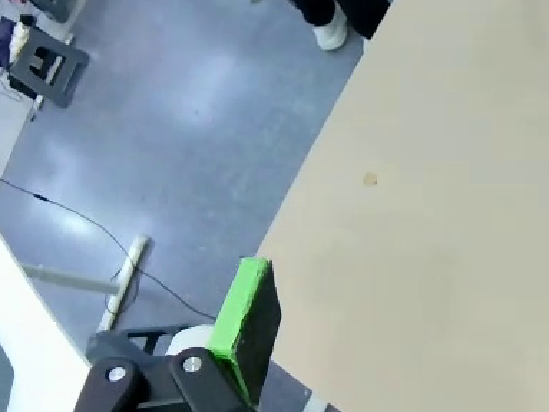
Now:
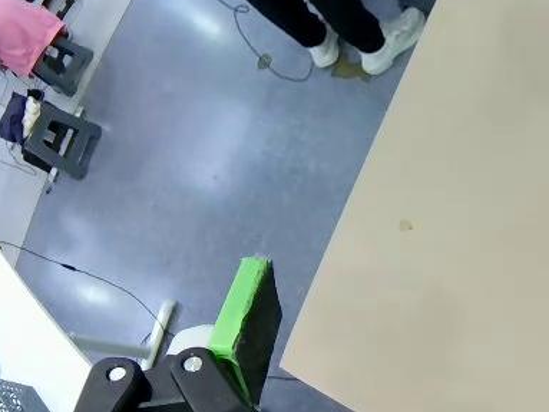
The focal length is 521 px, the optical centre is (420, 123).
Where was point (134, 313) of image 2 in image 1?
[105, 248]
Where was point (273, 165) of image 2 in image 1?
[256, 104]
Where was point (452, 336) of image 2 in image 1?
[410, 310]
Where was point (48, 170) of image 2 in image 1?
[33, 97]
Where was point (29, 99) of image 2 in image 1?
[17, 24]
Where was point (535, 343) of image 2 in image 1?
[501, 329]
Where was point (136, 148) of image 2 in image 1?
[122, 78]
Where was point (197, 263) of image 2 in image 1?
[172, 199]
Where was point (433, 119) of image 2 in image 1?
[413, 65]
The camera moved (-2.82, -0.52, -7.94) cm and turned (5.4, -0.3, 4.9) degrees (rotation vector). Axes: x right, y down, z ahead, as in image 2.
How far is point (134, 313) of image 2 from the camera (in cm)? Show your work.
In image 1: (105, 248)
Lens distortion: too large to triangulate
Depth ≈ 198.3 cm
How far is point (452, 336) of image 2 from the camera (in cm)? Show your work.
In image 1: (410, 310)
Lens distortion: too large to triangulate
Depth ≈ 60.9 cm
